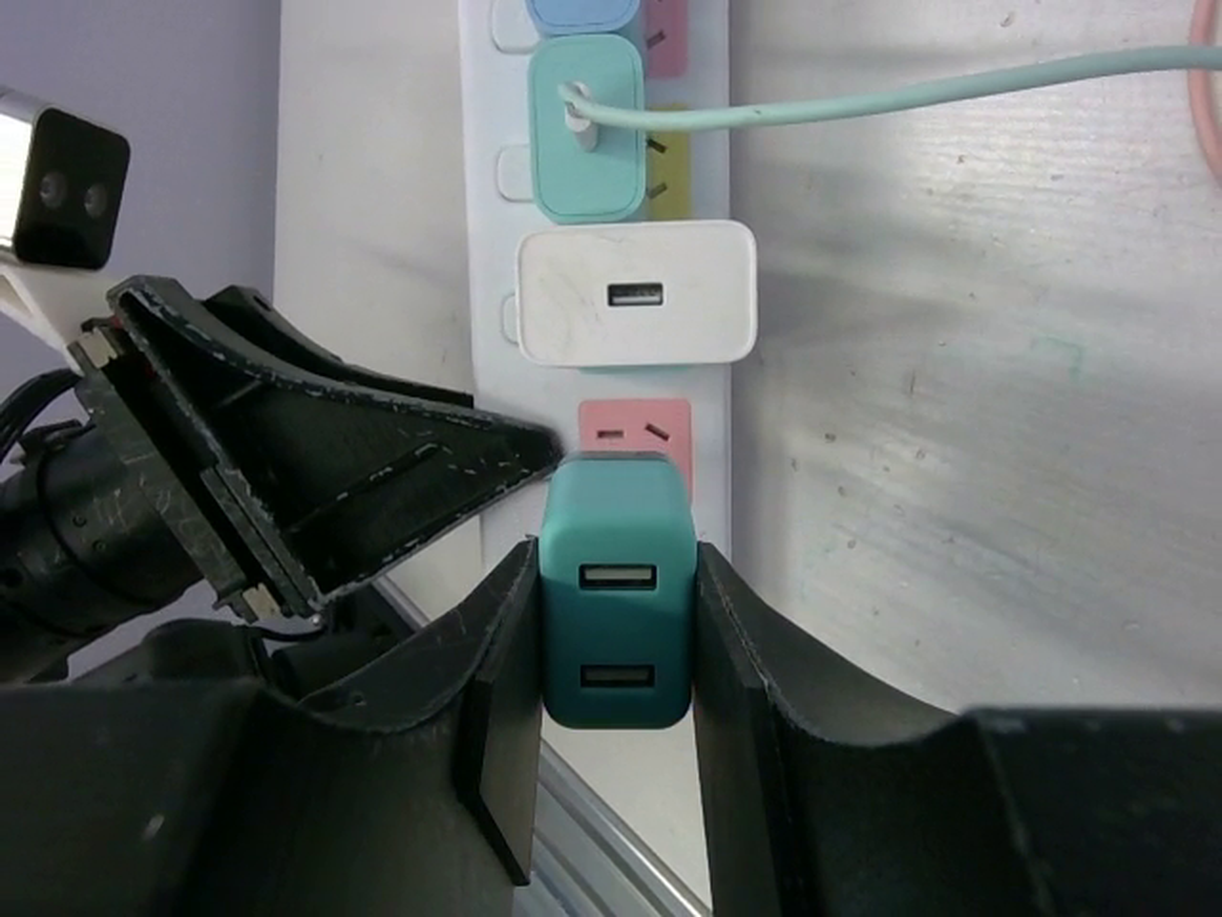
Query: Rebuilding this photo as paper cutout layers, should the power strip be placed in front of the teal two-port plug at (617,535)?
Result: No.
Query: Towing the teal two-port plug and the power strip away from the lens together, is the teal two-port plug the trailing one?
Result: Yes.
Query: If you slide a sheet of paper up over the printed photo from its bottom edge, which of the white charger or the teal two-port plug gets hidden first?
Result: The teal two-port plug.
